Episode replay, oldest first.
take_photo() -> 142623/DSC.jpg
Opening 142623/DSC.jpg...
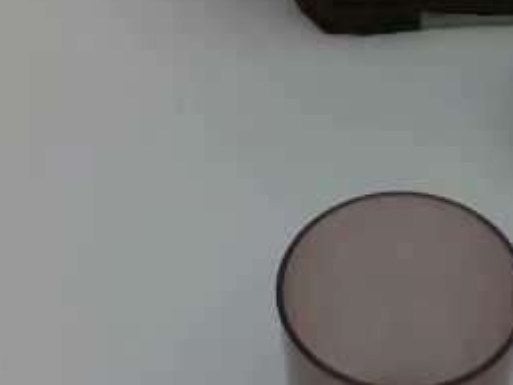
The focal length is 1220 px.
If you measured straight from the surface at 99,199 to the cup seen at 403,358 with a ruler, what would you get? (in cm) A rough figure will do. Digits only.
17
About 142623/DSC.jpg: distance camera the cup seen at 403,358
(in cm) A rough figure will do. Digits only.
38
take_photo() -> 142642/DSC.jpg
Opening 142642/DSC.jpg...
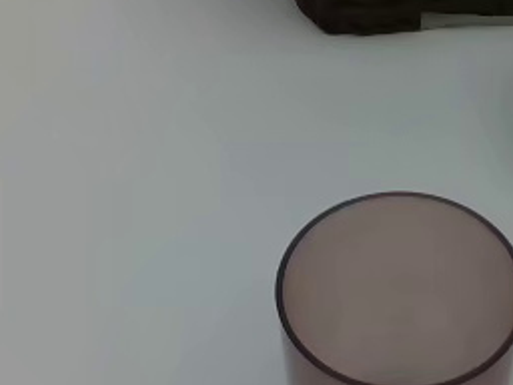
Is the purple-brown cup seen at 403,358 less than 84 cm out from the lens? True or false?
true
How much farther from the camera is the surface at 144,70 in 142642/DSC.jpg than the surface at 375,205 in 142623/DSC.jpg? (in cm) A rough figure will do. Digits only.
18
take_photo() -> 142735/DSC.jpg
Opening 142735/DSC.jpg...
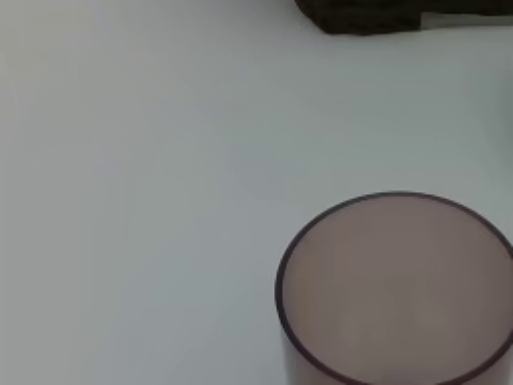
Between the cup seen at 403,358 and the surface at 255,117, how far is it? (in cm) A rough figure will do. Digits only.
17
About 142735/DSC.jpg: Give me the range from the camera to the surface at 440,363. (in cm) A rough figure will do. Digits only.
38
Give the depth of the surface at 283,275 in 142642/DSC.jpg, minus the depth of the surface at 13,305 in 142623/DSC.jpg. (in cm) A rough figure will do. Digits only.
-12
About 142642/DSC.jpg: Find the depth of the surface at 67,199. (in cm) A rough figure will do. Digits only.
50
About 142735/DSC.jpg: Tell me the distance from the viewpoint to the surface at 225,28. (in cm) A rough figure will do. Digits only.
56
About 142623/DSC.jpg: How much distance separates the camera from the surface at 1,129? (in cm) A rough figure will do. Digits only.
53
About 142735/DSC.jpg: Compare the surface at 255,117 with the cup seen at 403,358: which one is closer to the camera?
cup seen at 403,358
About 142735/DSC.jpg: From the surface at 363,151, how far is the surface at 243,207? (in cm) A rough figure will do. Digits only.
6
